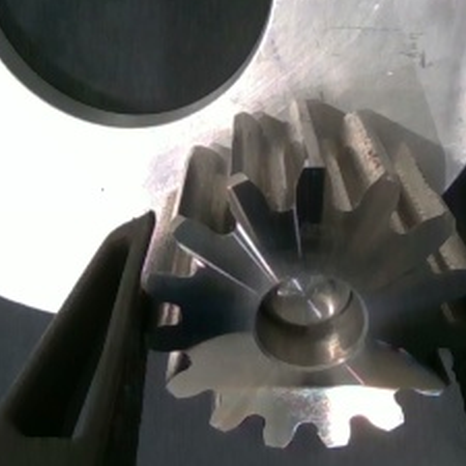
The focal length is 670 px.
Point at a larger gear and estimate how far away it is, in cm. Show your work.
Position in the image: (311, 253)
Edges: (171, 227), (428, 318)
Span in the image = √((428 - 171)² + (318 - 227)²) = 273 px
Actual span ≈ 4.0 cm
Distance = focal length × actual span / span in the image = 670 × 4.0 / 273 = 9.8 cm
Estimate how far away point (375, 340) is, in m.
0.101
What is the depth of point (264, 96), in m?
0.115
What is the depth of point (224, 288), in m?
0.098
